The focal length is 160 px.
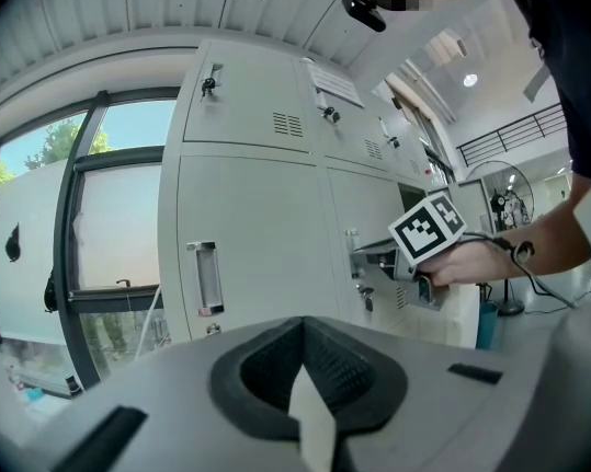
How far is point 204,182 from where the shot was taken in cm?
24.1

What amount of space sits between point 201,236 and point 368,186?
0.400 m

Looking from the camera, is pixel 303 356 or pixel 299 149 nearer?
pixel 303 356

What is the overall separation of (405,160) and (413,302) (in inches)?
22.60

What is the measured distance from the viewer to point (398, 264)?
0.690 ft

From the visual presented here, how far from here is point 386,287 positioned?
0.374 meters

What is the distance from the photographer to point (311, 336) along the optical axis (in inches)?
3.71

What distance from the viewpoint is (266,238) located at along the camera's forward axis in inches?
10.63

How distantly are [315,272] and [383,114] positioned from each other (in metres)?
0.721

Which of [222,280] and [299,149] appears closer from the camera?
[222,280]

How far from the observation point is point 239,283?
0.240 m

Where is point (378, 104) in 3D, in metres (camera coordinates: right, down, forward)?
(0.361, -0.580, 0.563)

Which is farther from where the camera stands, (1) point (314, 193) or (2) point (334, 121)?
(2) point (334, 121)

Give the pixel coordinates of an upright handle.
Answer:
(206, 277)

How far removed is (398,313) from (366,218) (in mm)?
280

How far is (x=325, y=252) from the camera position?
0.313m

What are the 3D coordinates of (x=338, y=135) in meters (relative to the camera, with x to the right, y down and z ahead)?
(0.112, -0.270, 0.393)

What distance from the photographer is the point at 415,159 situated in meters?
0.601
